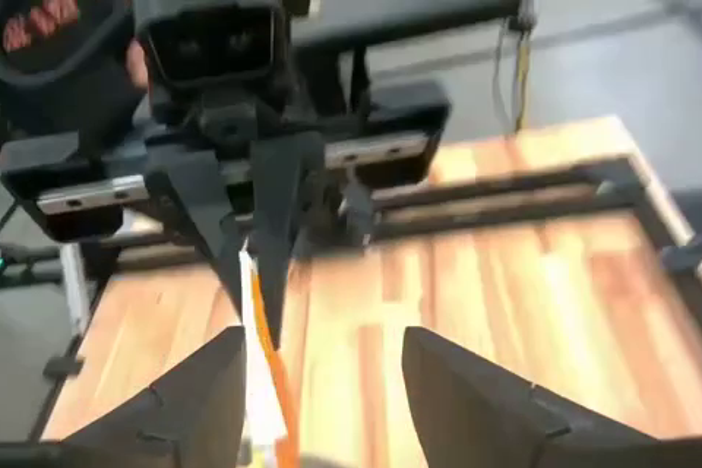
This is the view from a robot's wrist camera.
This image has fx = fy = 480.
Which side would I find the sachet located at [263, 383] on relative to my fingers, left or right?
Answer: Left.
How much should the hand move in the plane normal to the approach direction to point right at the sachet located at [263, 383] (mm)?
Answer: Left 17 millimetres; down 26 millimetres.
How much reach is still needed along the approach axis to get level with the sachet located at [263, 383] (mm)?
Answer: 24 millimetres.
